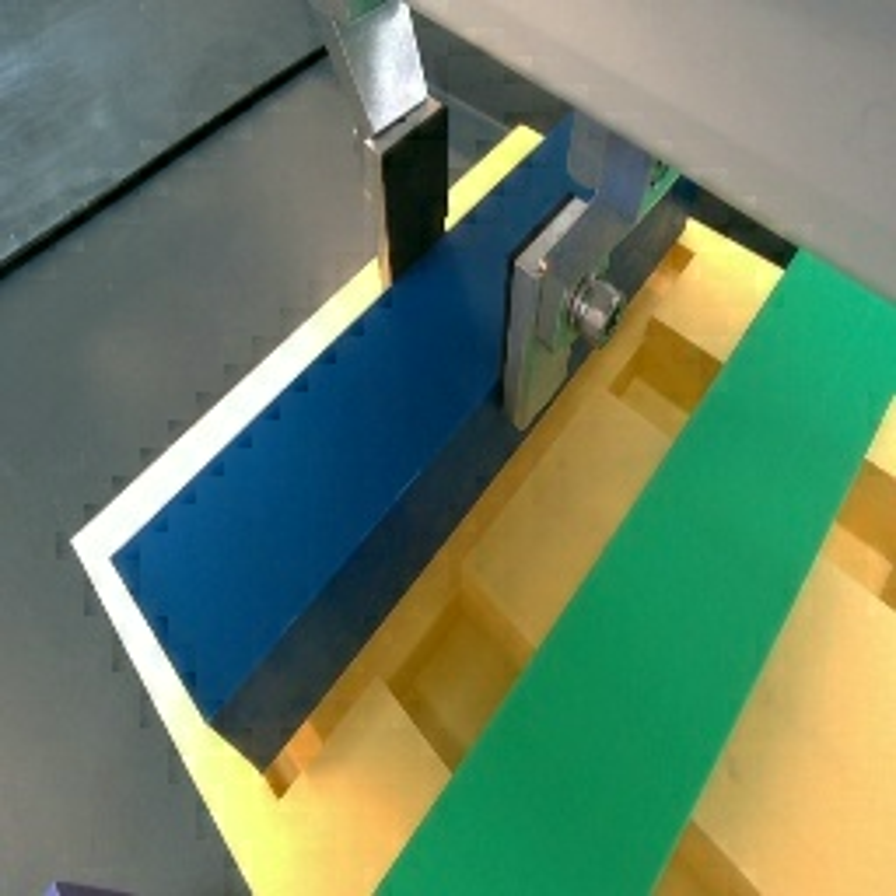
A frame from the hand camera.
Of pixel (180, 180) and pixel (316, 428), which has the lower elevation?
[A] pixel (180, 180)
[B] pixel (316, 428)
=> [A] pixel (180, 180)
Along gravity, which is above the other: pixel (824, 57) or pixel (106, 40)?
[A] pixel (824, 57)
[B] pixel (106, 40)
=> [A] pixel (824, 57)
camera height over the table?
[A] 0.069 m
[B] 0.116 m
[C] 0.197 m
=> [C] 0.197 m
